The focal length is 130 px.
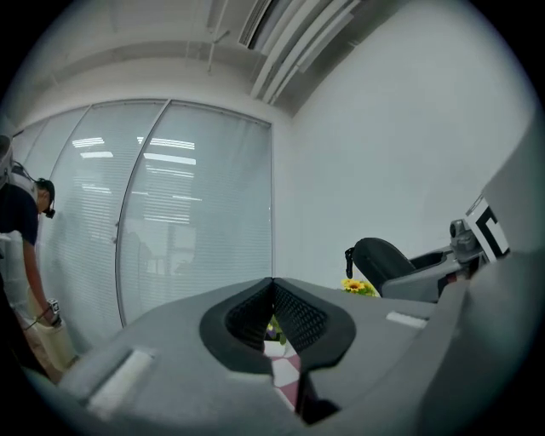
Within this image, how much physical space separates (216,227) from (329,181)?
810mm

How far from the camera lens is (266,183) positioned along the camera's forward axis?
1019mm

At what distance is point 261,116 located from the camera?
3.732ft

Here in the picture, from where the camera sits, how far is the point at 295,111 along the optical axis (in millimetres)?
1292

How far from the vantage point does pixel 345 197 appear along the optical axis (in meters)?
0.704

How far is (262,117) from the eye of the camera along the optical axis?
3.745 feet

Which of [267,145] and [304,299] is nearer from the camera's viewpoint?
[304,299]

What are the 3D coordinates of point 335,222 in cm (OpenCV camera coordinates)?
(38.5, 3.2, 75.2)

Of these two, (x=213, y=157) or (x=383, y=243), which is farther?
(x=213, y=157)

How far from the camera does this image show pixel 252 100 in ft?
3.753

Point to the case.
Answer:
[348, 261]

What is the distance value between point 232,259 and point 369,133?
113.5 cm

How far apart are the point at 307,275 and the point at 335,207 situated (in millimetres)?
524

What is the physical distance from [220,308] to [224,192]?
88.0cm

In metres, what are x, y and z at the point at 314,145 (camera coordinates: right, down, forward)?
(0.350, -0.611, 0.972)

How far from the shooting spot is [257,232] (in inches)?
35.64

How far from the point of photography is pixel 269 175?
1049mm

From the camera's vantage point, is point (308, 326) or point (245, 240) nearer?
point (308, 326)
